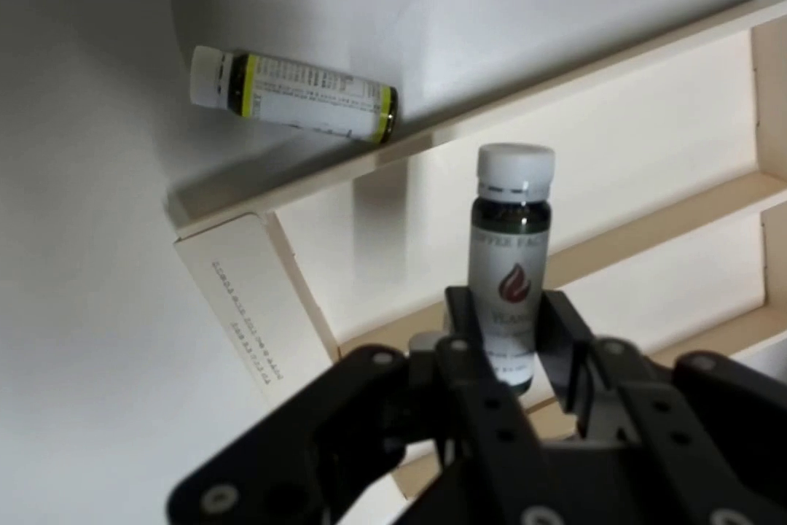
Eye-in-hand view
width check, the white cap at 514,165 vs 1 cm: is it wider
yes
